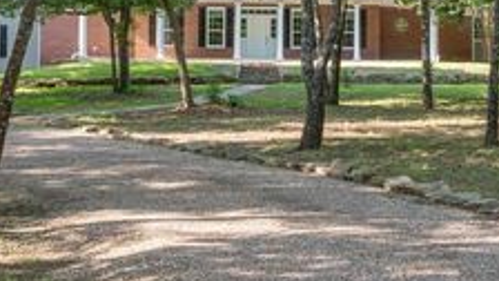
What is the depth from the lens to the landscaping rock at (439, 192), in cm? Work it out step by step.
Opposite edges: (423, 193), (452, 190)
True size across the view ≈ 30.0 cm
Size in pixels = √((452 − 423)² + (193 − 190)²) = 29 px
Focal length ≈ 880 px
Depth = focal length × true size / size in pixels = 880 × 30.0 / 29 = 910.3 cm
